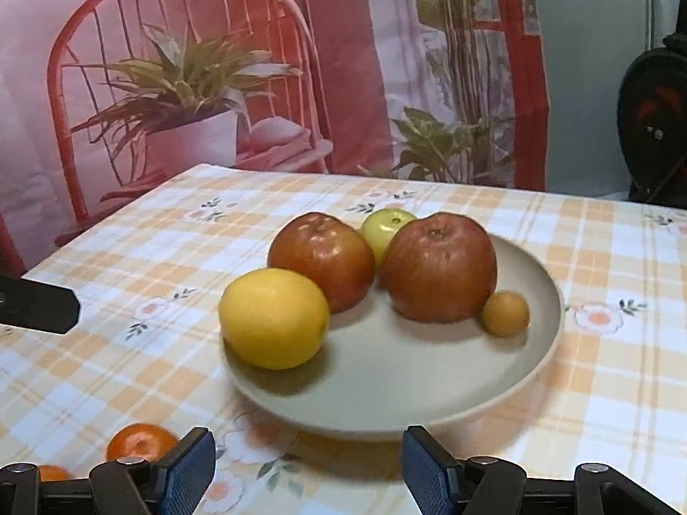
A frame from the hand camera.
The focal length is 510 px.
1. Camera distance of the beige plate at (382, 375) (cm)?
26.8 cm
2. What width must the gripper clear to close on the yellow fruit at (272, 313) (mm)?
60 mm
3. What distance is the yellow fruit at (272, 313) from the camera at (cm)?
25.9 cm
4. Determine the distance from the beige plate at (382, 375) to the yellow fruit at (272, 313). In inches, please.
2.6 in
